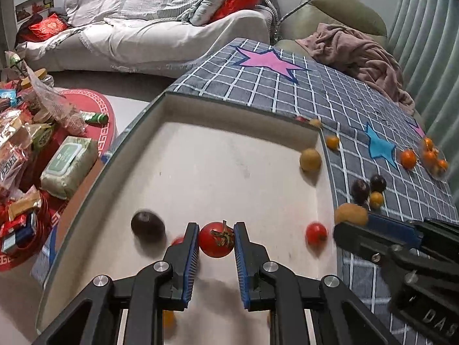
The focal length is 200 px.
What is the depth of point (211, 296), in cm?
13.4
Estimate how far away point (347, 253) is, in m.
0.167
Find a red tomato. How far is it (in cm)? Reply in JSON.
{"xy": [216, 240], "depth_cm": 10.8}
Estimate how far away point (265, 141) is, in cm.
24.3
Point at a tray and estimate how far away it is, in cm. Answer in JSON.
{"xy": [163, 107], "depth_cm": 24.1}
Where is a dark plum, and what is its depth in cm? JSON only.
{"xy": [147, 225], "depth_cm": 14.1}
